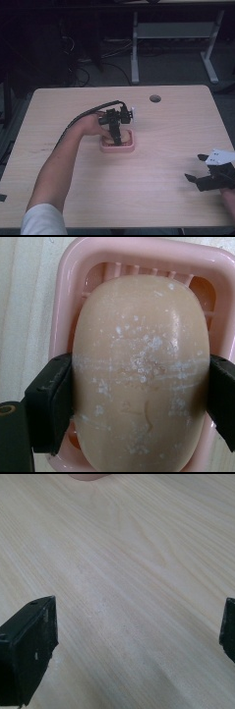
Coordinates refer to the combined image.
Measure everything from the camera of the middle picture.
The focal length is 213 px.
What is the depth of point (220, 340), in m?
0.093
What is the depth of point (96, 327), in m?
0.075
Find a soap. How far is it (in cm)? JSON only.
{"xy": [141, 369], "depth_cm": 7.3}
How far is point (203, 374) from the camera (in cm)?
7.9
